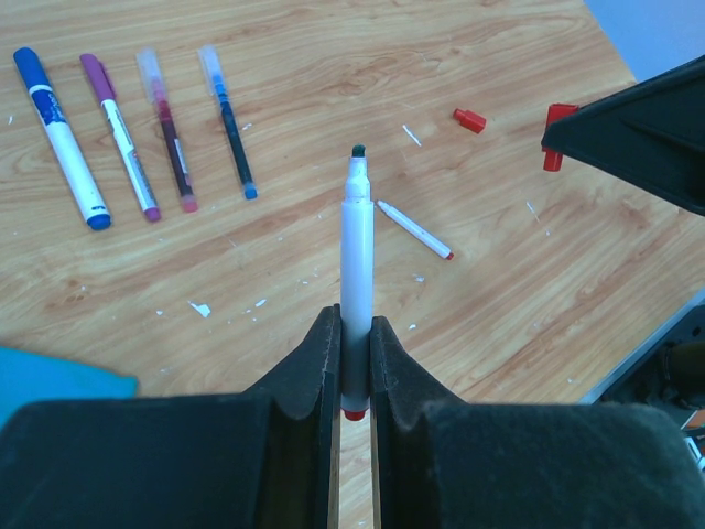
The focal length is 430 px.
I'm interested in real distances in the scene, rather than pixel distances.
How far does the spot at pixel (184, 301) sit from the spot at pixel (549, 305)? Don't use digits.
thirty-three centimetres

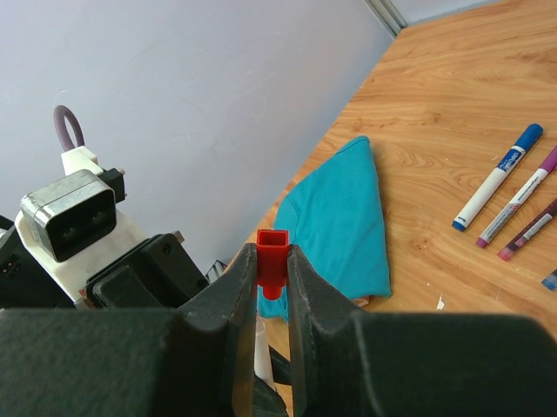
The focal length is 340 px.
How far does the spot at pixel (289, 262) sit from the spot at pixel (489, 159)? Don't use digits.
thirty-nine centimetres

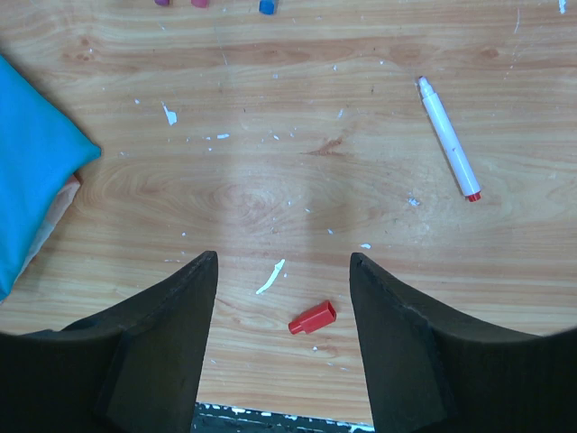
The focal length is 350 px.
How far does the spot at pixel (297, 194) sit from the spot at pixel (194, 125)? Don't use digits.
nine centimetres

